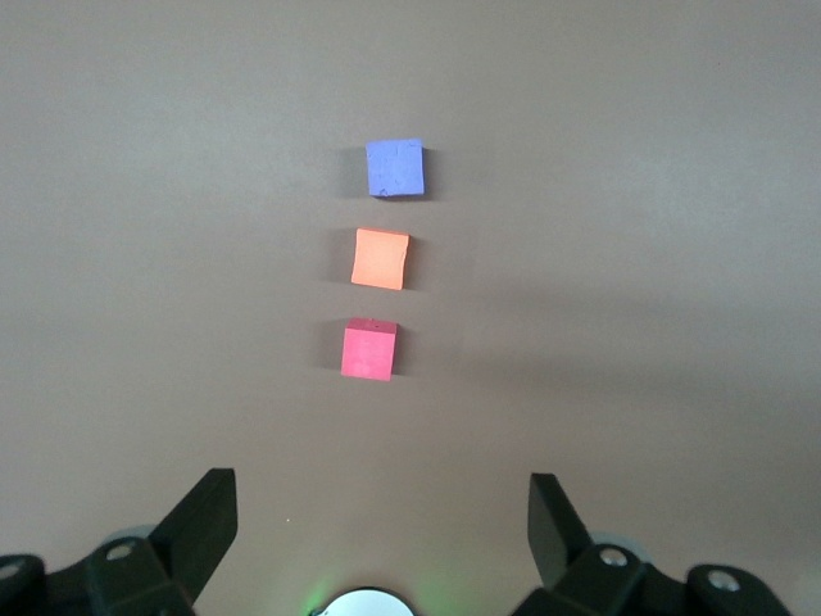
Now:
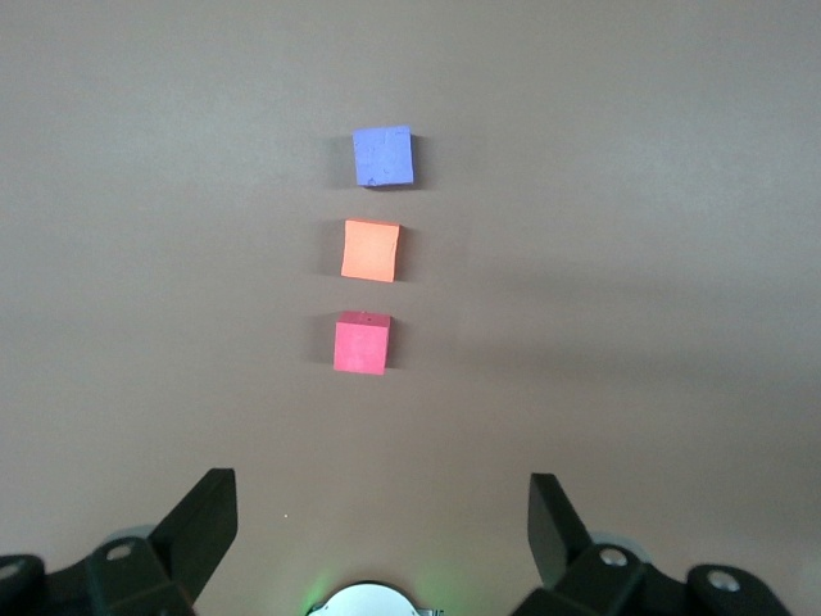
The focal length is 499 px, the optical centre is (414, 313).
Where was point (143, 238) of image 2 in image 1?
[156, 242]
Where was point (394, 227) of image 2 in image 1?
[404, 237]
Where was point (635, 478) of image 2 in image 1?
[634, 487]
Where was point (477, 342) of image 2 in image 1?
[482, 350]
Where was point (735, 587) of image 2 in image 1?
on the gripper
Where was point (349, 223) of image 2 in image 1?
[360, 232]
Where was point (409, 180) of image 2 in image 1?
[420, 191]
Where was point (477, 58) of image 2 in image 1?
[488, 75]
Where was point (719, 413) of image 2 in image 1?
[716, 425]
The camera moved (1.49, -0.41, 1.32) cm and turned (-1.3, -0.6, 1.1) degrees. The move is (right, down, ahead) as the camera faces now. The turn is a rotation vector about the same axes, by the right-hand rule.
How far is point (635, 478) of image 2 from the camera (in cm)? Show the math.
In image 1: (634, 487)
Lens distortion: small
With the camera's turn undone = (634, 487) rotated by (1.3, 0.6, -1.1) degrees = (642, 471)
Parallax in x = 642 - 635 = 7 px, too small to triangulate
Depth by eye: about 68.7 cm
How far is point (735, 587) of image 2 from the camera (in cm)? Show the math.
In image 1: it moves with the camera, so can't triangulate
Depth by eye: about 9.4 cm
